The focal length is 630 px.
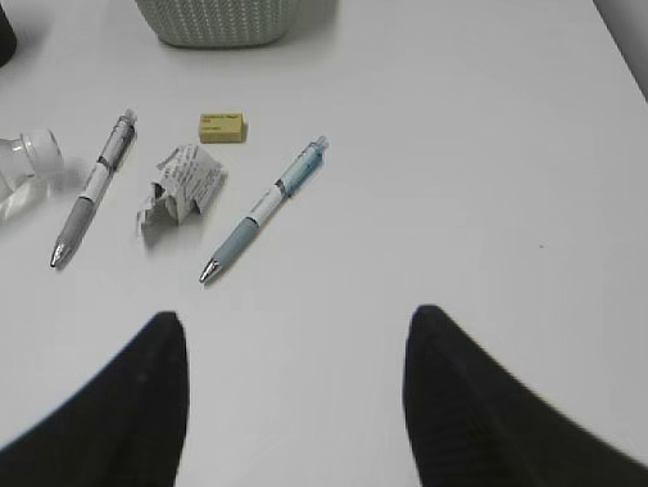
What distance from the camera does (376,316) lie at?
14.88 inches

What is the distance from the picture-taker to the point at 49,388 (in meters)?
0.356

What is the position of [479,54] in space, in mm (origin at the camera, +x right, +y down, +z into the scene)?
(127, -155, 518)

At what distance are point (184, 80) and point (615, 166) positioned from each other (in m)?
0.332

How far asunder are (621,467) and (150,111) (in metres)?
0.467

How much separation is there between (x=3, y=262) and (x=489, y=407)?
0.396 metres

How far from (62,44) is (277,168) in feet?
0.804

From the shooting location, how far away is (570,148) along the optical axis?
45.4 centimetres

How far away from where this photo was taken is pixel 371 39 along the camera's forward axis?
53.4 cm

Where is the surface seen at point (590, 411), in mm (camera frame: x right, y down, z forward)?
(141, 89, 343)

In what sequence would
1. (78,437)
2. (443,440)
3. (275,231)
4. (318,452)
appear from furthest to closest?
(275,231)
(318,452)
(443,440)
(78,437)

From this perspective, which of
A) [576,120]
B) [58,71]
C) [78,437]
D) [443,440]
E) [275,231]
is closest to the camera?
[78,437]

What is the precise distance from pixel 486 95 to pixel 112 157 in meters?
0.286

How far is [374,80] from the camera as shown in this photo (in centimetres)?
50.4

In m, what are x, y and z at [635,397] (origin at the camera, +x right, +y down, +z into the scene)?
(0.166, 0.082, 0.347)

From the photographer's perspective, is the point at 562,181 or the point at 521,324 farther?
the point at 562,181

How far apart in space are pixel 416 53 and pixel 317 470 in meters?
0.345

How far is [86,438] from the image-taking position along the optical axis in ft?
0.254

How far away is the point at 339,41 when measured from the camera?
533mm

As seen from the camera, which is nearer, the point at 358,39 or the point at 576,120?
the point at 576,120

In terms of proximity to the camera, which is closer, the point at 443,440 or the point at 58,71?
the point at 443,440

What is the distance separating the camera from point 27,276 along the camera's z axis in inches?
15.76

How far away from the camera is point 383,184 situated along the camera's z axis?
0.439 m
